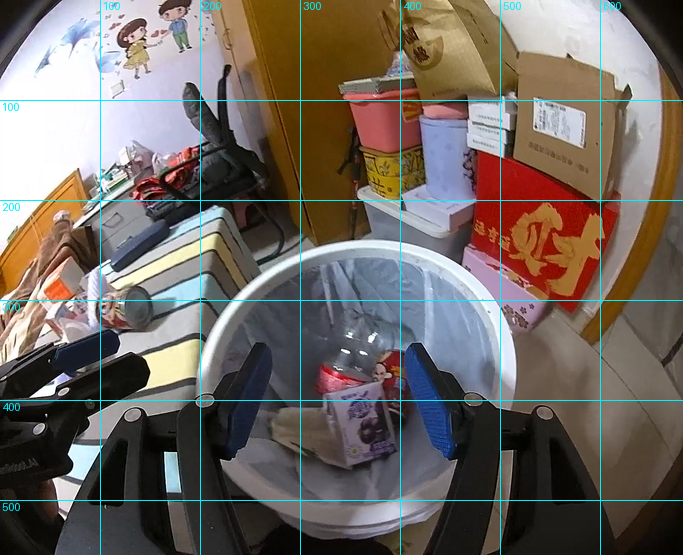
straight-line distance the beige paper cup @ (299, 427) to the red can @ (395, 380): 4.3 inches
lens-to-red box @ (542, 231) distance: 18.6 inches
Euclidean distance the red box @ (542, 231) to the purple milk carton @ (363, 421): 23.4 inches
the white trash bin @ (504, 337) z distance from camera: 5.9 inches
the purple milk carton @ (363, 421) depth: 8.0 inches
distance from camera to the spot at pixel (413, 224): 29.5 inches
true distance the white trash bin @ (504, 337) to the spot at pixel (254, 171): 37.9 inches
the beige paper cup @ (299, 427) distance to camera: 8.9 inches
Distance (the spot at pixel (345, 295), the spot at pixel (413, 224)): 21.6 inches
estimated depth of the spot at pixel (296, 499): 4.2 inches
